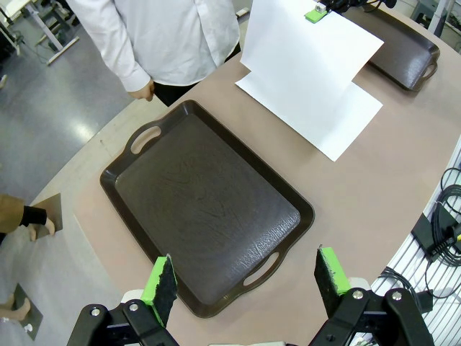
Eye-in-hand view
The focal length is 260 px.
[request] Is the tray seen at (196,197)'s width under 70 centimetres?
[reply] yes
